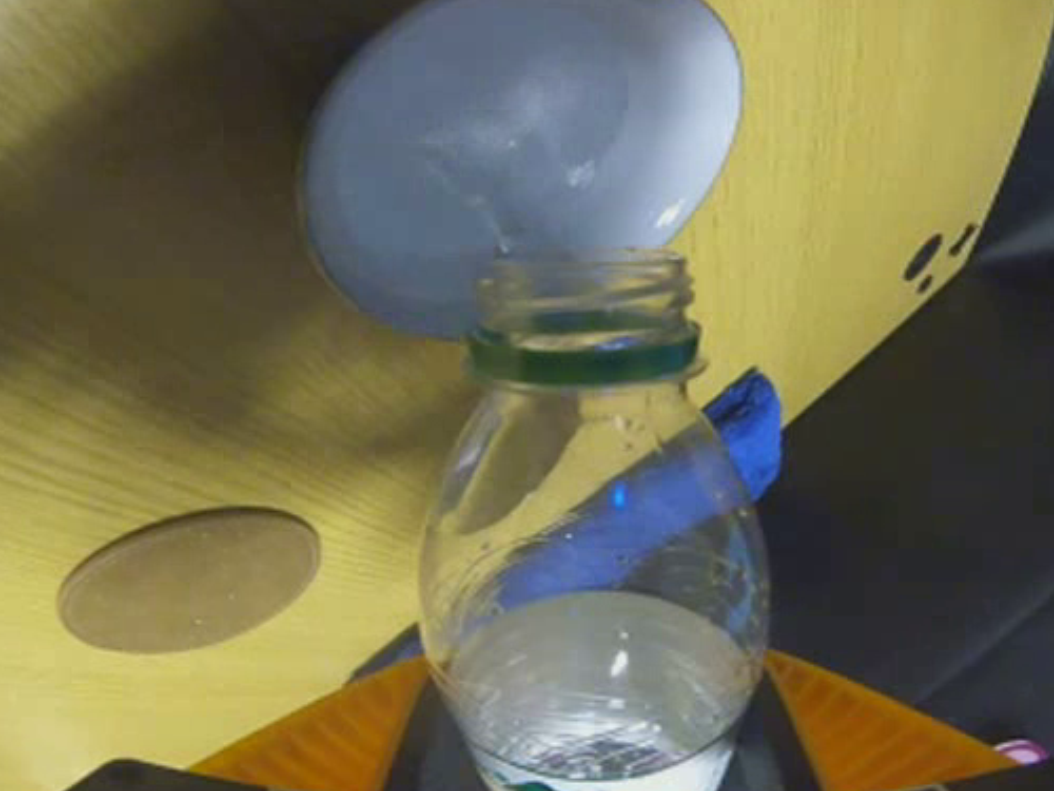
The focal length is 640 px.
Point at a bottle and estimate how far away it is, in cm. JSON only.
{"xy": [589, 568], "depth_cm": 9.7}
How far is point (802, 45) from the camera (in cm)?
18.1
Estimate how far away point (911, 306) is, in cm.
51.7
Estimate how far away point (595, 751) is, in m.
0.102
